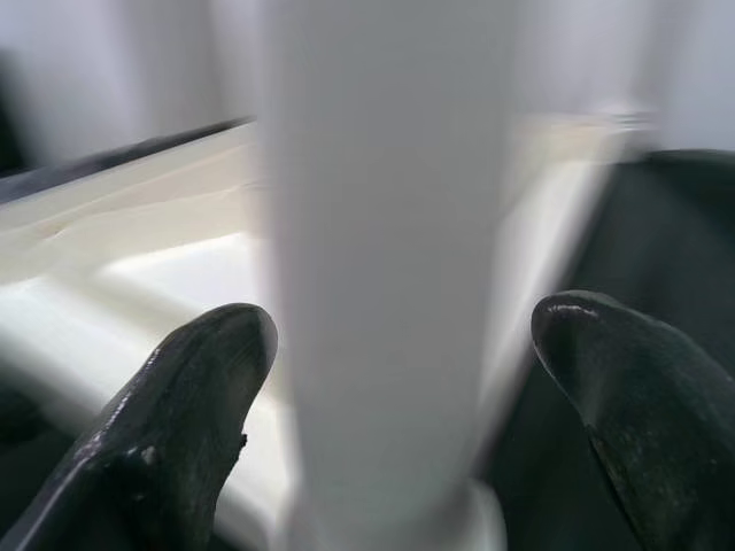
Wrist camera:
hey which is further back, the surface at (117,77) or the surface at (550,348)
That's the surface at (117,77).
How far does the surface at (595,356) lie from the point of view of this shot? Give it in inches. A rough figure will do.
Its depth is about 3 inches.
How far does the camera sit from the surface at (210,373)? Give it in inches. A rough figure will do.
Estimated at 3 inches.
From where this photo was taken, how far away is the surface at (585,335)? Give it in inches. A rough figure will do.
Around 3 inches.
Tell me the distance from the viewpoint to the surface at (210,482). Give it in inches. A rough figure will do.
Approximately 3 inches.
